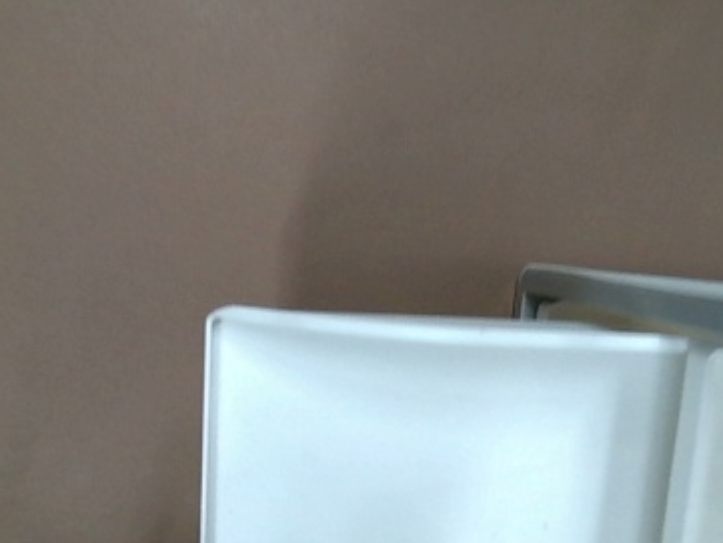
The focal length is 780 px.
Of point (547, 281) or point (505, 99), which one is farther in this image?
point (505, 99)

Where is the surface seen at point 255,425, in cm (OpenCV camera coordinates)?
(-4.0, 5.8, 28.8)

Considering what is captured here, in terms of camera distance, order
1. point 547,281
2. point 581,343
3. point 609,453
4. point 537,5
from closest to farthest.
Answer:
point 581,343, point 609,453, point 547,281, point 537,5

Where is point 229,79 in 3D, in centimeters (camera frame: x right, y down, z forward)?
(-5.9, -8.6, 35.2)

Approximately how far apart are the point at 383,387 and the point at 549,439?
7.1 cm

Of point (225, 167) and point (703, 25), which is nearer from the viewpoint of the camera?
point (225, 167)

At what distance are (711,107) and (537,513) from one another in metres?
0.22

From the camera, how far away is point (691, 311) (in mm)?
226

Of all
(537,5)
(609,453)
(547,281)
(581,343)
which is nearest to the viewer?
(581,343)

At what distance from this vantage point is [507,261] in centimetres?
37.7

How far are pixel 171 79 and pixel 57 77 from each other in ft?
0.16

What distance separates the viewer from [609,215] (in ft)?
1.25

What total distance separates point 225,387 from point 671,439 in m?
0.18

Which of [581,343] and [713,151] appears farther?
[713,151]

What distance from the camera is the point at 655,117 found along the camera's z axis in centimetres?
38.1

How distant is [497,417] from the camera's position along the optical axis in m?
0.30

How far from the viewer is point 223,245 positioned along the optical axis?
0.36 meters

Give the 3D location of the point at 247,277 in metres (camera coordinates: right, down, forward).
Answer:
(-0.053, 0.003, 0.360)

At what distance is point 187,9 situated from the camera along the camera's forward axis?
34.7 centimetres

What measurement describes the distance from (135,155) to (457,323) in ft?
0.60

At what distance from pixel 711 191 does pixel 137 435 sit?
305mm

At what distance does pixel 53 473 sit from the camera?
0.35 metres

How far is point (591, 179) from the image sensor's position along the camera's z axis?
379 millimetres
